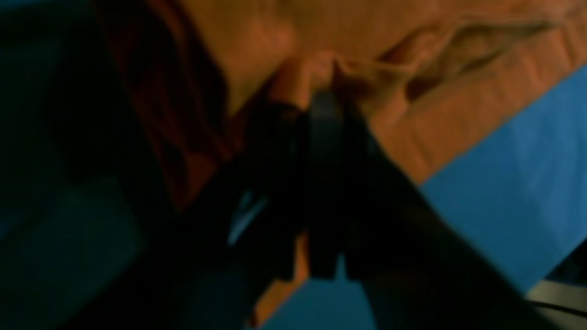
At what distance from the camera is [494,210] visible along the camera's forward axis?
22.2 cm

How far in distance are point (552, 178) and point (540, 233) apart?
0.116 ft

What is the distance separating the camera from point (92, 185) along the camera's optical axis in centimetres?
12.2

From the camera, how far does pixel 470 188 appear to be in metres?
0.210

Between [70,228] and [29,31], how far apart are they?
0.054 metres

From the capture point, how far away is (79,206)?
0.397ft

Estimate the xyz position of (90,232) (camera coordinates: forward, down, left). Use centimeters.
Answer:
(12.3, 1.9, 5.7)

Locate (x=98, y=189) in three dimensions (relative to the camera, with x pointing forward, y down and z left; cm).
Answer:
(12.3, 0.7, 5.5)

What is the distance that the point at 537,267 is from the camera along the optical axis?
0.249m

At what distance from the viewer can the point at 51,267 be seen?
11.9cm

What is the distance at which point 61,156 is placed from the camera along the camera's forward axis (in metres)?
0.118

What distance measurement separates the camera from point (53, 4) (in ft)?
0.375

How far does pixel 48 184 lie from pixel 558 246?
0.281 meters

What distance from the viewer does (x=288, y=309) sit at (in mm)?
157

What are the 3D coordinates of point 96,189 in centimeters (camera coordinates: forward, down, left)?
(12.3, 0.7, 5.6)
